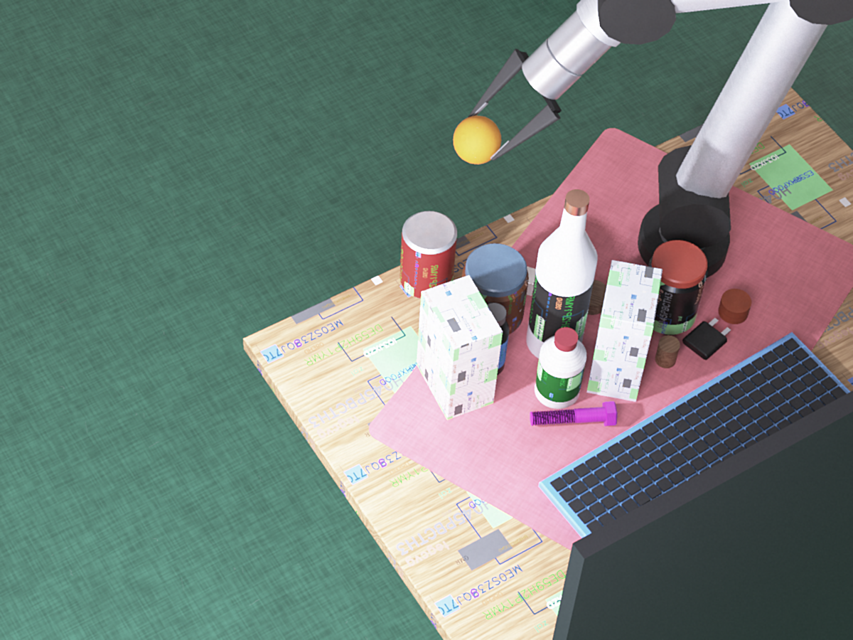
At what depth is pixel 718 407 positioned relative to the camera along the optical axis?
8.337 ft

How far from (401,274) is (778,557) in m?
0.725

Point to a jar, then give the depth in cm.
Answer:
(500, 279), 253.9 cm

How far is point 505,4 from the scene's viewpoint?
394.1 cm

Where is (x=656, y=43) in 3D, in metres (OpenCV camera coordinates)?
(0.466, -0.560, 3.894)

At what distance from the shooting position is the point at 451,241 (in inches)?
101.27

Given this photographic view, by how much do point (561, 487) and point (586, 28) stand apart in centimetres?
58.3

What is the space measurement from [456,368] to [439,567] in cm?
25.2

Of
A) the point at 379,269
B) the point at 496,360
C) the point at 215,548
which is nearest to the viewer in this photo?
the point at 496,360

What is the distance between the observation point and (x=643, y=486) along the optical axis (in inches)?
97.02

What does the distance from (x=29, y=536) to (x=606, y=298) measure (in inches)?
47.25

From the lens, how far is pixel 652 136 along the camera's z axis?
3745 mm

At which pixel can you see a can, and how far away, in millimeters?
(427, 252), 2562 millimeters

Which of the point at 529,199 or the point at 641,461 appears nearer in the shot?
the point at 641,461

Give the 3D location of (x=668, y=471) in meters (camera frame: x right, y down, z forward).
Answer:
(0.312, 0.195, 2.479)

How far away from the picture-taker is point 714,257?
266.8 cm

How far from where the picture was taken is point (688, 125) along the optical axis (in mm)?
3765

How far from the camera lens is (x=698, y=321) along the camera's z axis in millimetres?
2645

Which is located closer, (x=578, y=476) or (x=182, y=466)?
(x=578, y=476)
